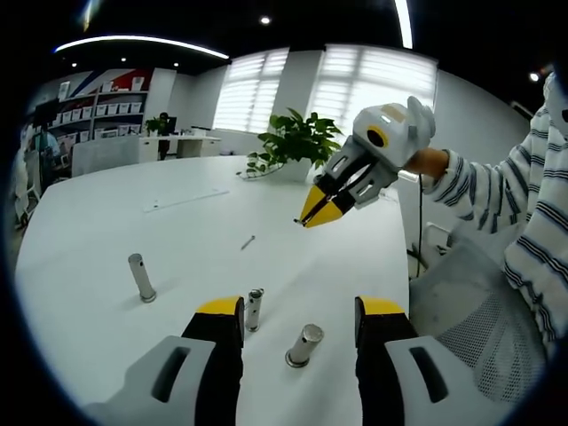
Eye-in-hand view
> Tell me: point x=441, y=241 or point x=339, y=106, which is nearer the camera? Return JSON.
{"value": "point x=441, y=241"}
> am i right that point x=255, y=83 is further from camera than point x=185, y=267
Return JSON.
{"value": true}
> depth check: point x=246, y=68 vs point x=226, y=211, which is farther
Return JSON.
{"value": "point x=246, y=68"}
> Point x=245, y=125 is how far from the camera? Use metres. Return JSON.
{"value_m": 3.14}
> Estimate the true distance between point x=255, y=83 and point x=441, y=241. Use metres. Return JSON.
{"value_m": 3.74}
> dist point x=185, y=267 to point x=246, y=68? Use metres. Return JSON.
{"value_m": 4.13}
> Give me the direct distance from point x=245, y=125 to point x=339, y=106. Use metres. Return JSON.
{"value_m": 1.82}
